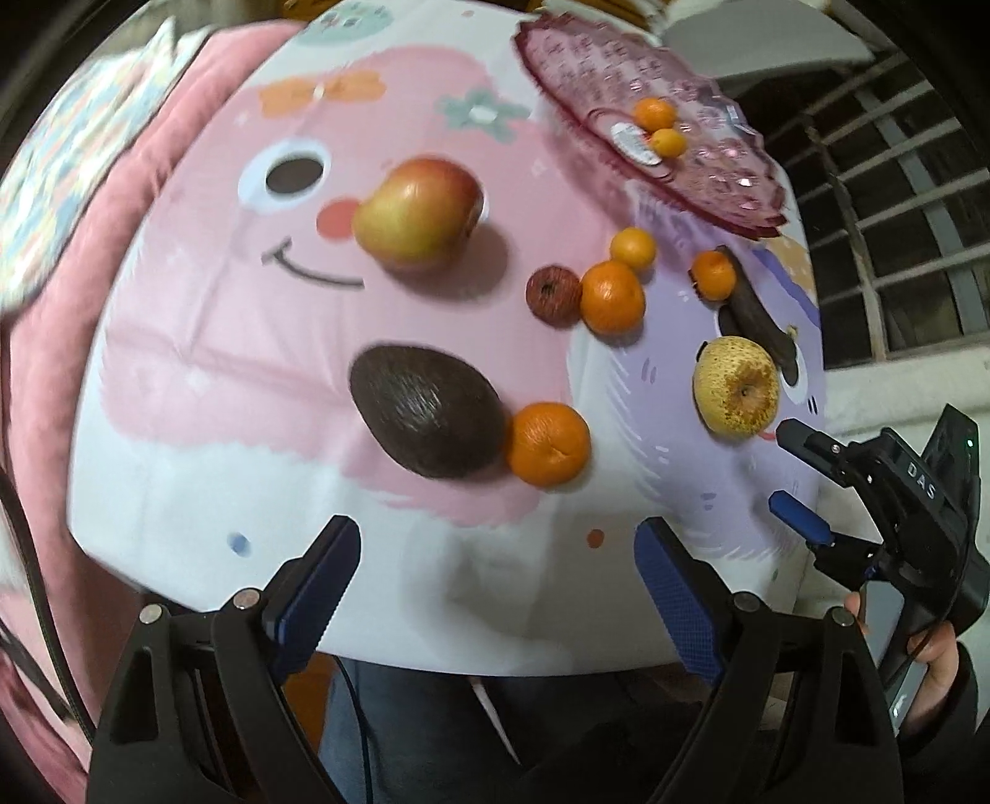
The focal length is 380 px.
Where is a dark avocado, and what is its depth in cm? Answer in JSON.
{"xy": [426, 409], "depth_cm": 15.8}
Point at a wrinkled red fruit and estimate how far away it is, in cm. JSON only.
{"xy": [553, 293], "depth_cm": 20.6}
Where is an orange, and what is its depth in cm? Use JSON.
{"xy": [547, 443], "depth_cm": 18.5}
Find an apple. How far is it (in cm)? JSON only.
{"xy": [417, 214], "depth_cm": 15.3}
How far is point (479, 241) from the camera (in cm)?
22.1
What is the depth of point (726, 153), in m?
0.262
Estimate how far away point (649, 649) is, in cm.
23.4
